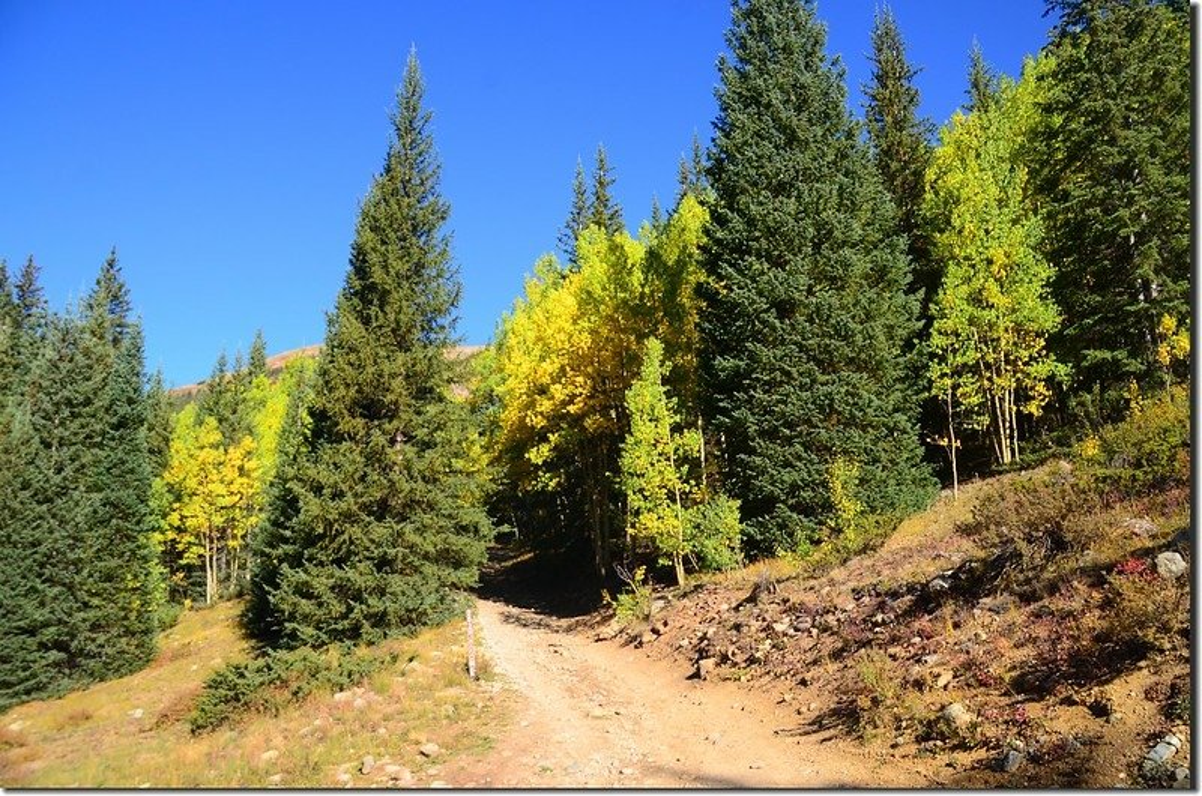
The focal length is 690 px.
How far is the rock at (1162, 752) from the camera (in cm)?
635.5
